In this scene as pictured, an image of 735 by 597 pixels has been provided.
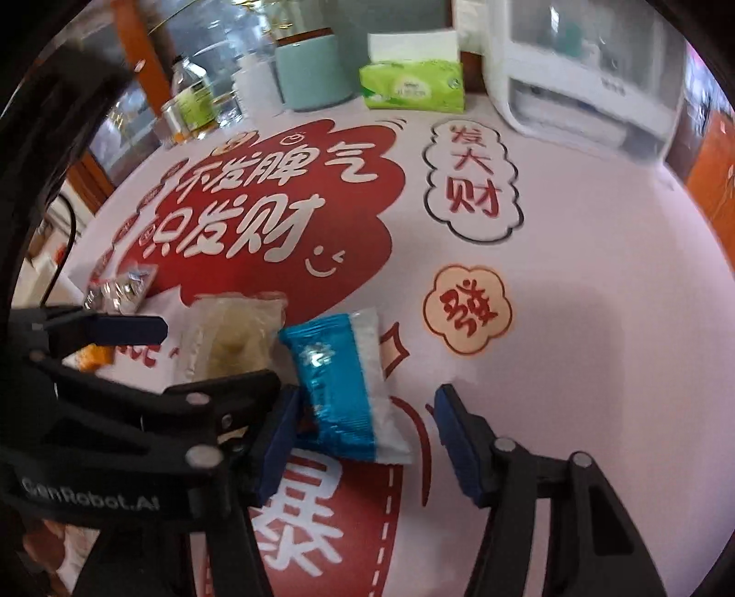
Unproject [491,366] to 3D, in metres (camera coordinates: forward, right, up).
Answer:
(0.129, 0.061, -0.025)

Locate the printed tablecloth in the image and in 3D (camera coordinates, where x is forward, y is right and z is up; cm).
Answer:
(597, 321), at (12.8, 13.9, -0.4)

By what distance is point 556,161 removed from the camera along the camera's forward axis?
210 millimetres

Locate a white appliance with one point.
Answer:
(579, 73)

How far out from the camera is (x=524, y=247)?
6.36 inches

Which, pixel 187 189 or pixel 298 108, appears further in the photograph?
pixel 298 108

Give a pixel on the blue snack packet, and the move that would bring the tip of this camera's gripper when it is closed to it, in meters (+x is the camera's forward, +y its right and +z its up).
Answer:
(342,391), offset (-0.018, -0.012, 0.006)

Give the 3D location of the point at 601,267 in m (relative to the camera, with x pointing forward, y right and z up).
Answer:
(0.145, 0.163, 0.034)

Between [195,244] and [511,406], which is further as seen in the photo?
[195,244]

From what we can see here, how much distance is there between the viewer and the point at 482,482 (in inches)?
2.49

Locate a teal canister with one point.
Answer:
(313, 73)

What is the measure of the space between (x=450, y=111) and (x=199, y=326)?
36.1 centimetres

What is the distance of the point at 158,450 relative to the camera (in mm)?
49

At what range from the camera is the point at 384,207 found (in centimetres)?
19.5

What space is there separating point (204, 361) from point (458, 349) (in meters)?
0.125

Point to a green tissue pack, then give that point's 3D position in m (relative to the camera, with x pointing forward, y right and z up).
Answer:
[414,87], at (0.258, 0.056, 0.282)

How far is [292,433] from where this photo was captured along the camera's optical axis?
3.78 inches

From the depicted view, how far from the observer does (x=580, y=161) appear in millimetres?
209

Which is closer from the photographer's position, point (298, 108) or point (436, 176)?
point (436, 176)

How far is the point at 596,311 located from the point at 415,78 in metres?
0.322

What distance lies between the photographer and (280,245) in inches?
7.49

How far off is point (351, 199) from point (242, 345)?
142mm
